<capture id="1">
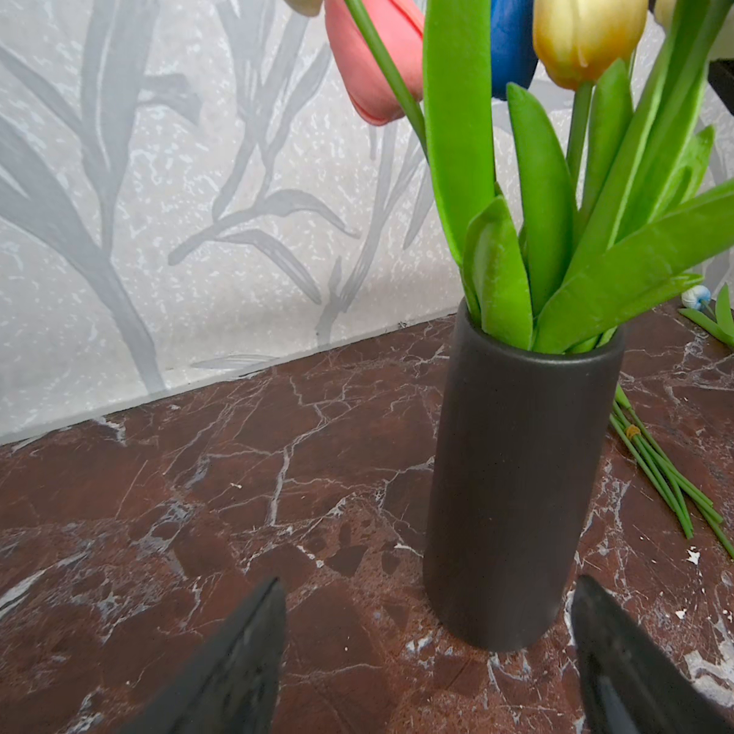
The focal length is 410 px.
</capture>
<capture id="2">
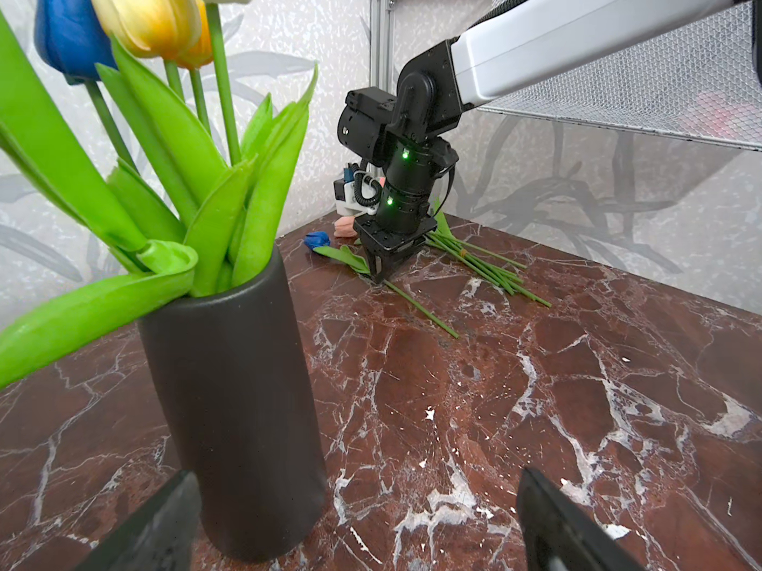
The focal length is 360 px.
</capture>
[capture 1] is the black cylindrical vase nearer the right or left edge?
Right
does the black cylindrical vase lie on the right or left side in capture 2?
Left
